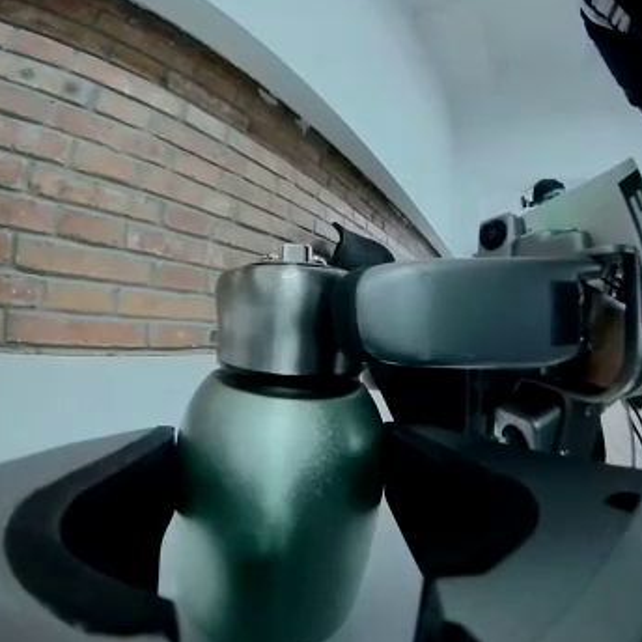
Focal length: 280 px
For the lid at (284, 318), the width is 36 millimeters.
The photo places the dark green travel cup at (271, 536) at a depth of 69 millimeters.
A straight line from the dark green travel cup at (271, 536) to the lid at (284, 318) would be 67 millimeters long.
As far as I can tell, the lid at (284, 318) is 80 millimeters from the camera.
